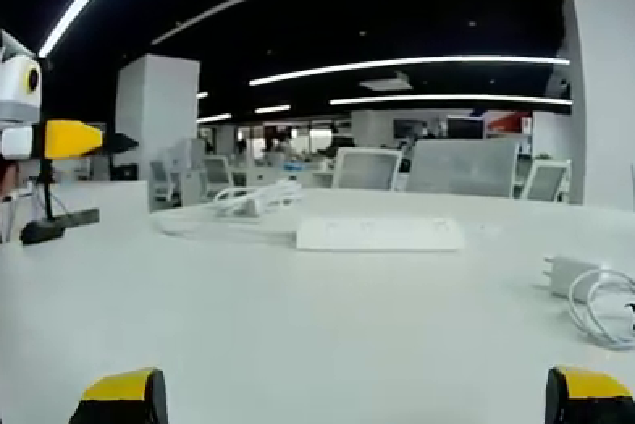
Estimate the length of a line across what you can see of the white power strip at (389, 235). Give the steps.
True size ≈ 20.1 cm
Endpoints: (298, 234), (463, 236)
Size in the image = √((463 − 298)² + (236 − 234)²) = 165 px
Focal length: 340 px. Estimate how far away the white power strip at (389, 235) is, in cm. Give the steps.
Depth = focal length × true size / size in the image = 340 × 20.1 / 165 = 41.4 cm
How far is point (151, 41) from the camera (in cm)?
348.8
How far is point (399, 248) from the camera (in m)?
0.396
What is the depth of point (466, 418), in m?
0.130
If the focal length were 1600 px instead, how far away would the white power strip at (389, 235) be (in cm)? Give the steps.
Depth = focal length × true size / size in the image = 1600 × 20.1 / 165 = 194.9 cm
